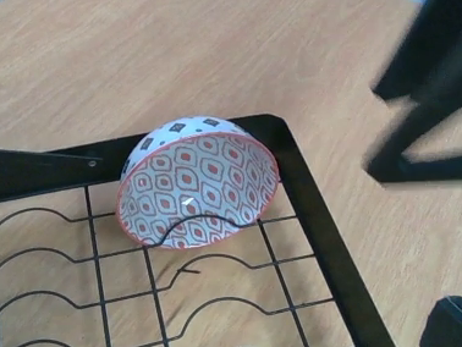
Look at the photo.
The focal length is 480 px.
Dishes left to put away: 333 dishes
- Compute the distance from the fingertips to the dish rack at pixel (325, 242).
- ~26.1 centimeters
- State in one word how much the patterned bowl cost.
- Unknown
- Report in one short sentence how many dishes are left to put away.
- There are 333 dishes left to put away.
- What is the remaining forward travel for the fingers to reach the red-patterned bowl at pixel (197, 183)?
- ~26.9 centimeters
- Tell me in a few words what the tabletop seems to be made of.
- Wood or wood-look laminate
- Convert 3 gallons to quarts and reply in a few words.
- 12 quarts
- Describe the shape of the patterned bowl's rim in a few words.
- Round
